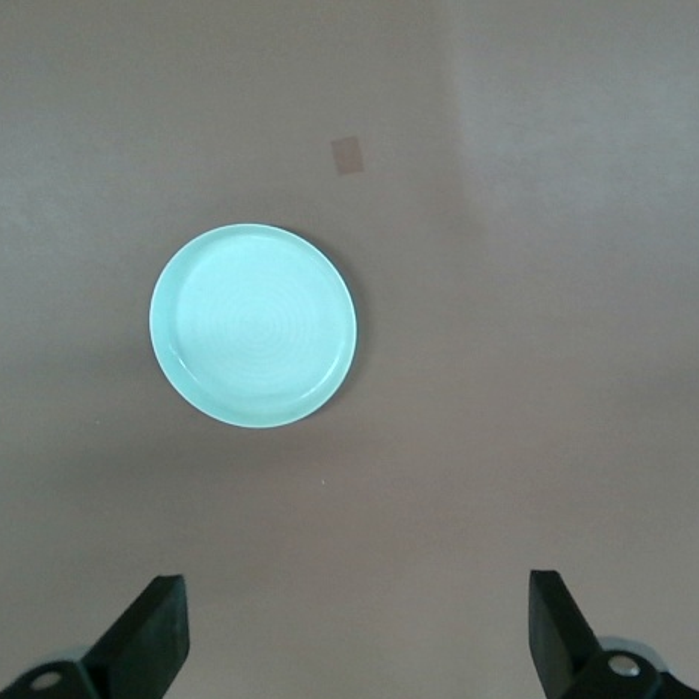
Query: Report fingertip-to-plate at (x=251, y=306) range.
A. 8.5 centimeters
B. 14.3 centimeters
C. 40.1 centimeters
D. 23.9 centimeters
Result: C. 40.1 centimeters
